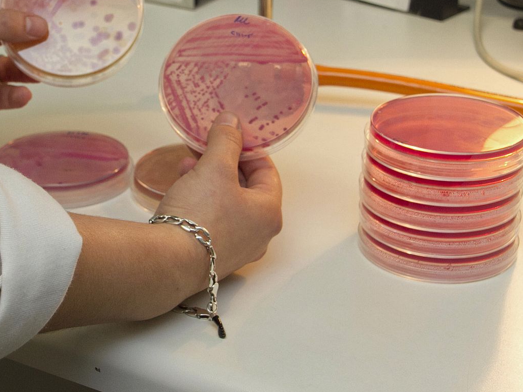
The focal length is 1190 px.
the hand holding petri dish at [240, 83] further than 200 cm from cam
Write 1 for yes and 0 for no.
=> 0
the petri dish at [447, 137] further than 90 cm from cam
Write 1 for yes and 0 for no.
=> 0
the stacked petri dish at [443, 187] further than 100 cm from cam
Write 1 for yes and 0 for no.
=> 0
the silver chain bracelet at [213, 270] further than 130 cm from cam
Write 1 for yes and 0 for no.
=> 0
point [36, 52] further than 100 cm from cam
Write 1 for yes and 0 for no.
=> 0
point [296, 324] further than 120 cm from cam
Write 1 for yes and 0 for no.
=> 0
